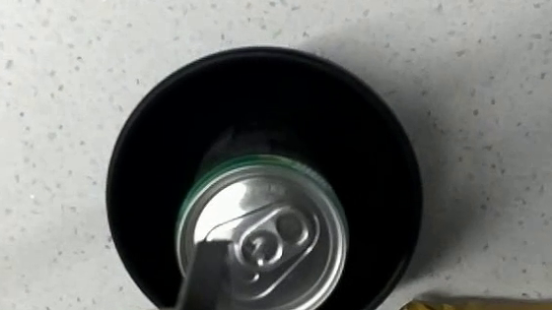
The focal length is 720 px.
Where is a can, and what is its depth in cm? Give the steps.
Location: (262, 202)
Edge pixels: (201, 175), (327, 298)
Span in the image = √((327 − 201)² + (298 − 175)²) = 176 px
Physical span ≈ 5.9 cm
Depth = focal length × physical span ÷ span in the image = 720 × 5.9 ÷ 176 = 24.1 cm
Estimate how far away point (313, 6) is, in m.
0.309
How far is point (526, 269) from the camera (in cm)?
33.9
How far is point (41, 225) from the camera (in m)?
0.345
